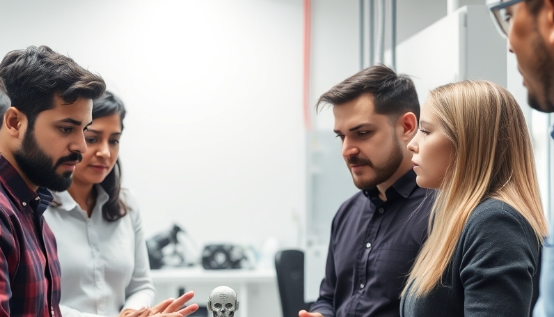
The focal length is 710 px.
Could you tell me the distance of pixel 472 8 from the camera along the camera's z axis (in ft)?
10.3

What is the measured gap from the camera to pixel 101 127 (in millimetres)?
2527

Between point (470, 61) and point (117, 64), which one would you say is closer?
point (470, 61)

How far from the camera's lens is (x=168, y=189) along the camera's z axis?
236 inches

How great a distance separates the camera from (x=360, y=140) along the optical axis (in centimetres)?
230

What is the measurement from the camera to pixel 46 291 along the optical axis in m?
1.63

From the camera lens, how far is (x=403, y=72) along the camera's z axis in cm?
411

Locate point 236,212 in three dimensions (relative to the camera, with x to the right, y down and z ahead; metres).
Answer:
(-0.34, 0.46, 6.04)

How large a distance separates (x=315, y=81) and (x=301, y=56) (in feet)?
0.79

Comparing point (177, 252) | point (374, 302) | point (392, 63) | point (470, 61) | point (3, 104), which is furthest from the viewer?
point (177, 252)

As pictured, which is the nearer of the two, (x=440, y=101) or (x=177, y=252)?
(x=440, y=101)

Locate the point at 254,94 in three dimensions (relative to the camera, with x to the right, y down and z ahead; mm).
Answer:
(-196, -543, 6077)

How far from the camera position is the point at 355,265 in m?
2.24

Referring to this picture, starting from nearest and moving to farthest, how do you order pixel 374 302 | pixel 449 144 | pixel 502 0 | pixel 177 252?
pixel 502 0
pixel 449 144
pixel 374 302
pixel 177 252

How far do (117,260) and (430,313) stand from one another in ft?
4.46

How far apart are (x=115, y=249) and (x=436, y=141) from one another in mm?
1363

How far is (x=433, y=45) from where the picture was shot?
3522 mm

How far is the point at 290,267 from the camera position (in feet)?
13.1

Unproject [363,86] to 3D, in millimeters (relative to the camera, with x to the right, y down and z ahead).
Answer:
(273, -226, 2300)

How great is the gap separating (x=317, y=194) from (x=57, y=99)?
3.59 metres

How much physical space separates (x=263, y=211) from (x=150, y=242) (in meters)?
1.11

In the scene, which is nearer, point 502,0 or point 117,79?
point 502,0

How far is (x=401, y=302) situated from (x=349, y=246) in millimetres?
448
